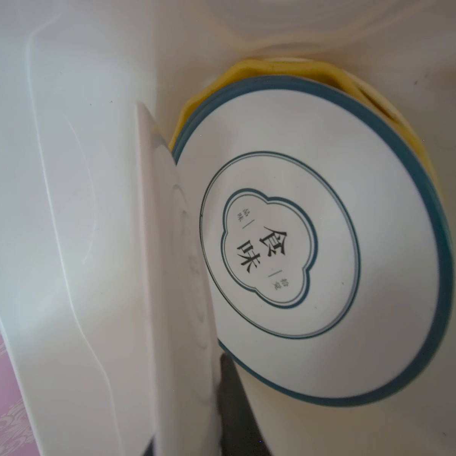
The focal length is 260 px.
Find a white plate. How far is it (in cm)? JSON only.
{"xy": [312, 198], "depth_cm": 13.8}
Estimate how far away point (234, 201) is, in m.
0.177
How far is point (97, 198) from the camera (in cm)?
19.6
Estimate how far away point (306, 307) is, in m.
0.156
